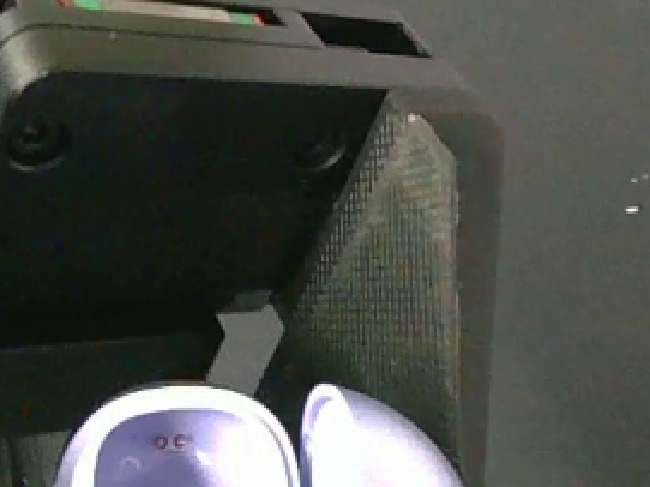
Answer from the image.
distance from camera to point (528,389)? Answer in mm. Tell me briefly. 467mm.
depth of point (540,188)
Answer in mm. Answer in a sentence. That's 540mm.
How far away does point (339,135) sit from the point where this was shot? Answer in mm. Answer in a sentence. It's roughly 126mm from the lens.
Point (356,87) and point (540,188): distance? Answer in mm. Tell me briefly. Around 432mm.
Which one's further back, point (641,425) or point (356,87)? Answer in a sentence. It would be point (641,425).
